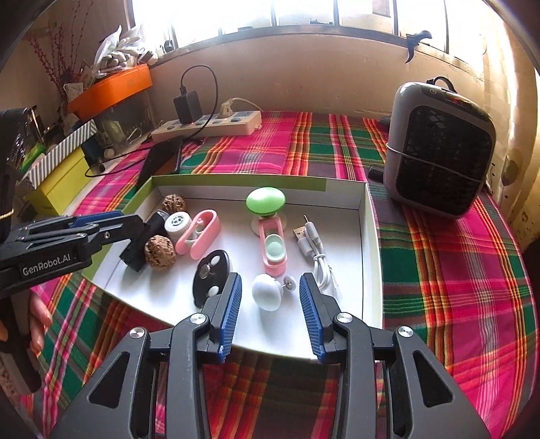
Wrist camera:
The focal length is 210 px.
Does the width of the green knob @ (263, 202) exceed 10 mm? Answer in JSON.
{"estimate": true}
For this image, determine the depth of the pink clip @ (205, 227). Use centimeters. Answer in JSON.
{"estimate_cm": 19.1}
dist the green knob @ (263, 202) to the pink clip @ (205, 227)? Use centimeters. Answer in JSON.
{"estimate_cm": 6.3}
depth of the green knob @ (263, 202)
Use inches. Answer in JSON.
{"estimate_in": 6.7}
